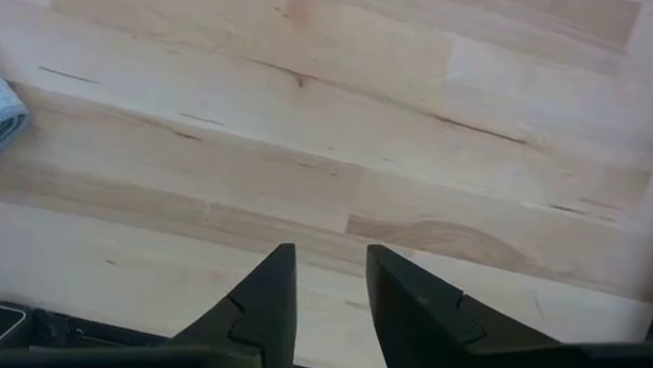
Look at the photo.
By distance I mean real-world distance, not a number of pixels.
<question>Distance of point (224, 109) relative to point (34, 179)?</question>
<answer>12.7 centimeters</answer>
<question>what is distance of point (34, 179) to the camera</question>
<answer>23.5 centimeters</answer>
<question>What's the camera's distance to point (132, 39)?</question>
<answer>22.8 centimeters</answer>
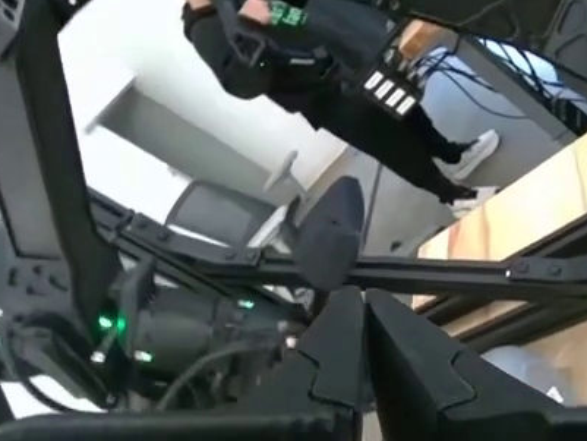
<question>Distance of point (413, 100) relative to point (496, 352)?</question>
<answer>126.0 centimeters</answer>
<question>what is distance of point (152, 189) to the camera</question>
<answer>404.8 centimeters</answer>
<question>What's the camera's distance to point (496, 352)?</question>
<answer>27.4 centimeters</answer>
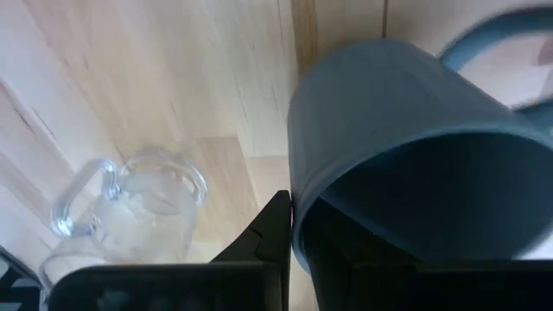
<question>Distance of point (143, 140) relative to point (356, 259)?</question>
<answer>17.2 centimeters</answer>
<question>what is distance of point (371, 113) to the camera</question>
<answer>8.4 centimeters</answer>
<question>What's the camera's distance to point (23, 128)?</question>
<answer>19.0 centimeters</answer>
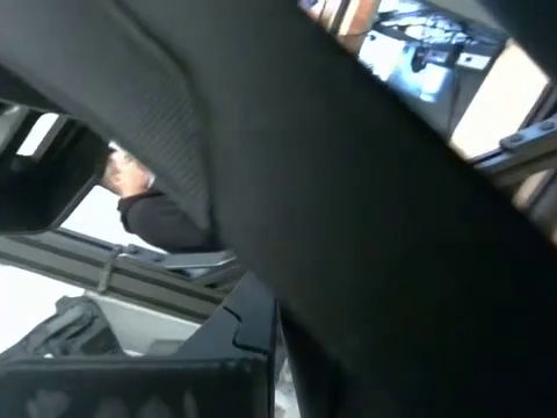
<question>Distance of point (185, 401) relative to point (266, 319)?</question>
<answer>3.4 centimeters</answer>
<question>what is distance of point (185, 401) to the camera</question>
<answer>3.5 centimeters</answer>
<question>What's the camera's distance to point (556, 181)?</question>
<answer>27.3 centimeters</answer>
